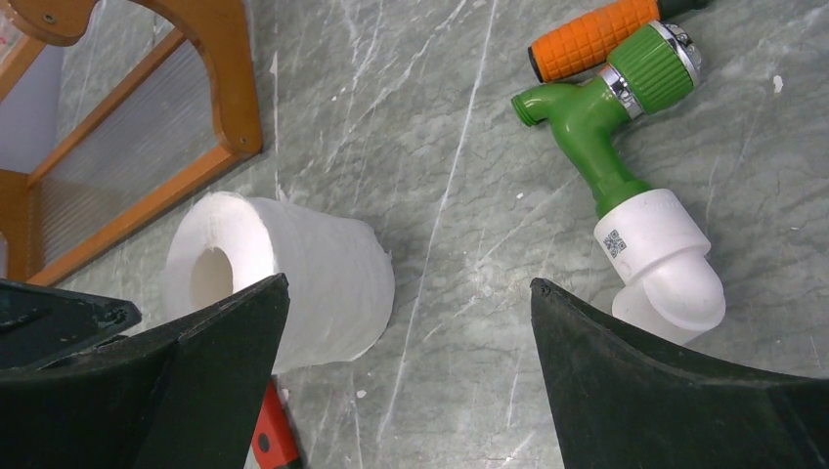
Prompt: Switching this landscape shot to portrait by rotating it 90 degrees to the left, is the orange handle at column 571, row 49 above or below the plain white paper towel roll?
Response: Above

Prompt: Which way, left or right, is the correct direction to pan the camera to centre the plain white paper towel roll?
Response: Left

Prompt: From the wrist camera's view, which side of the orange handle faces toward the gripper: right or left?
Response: Left

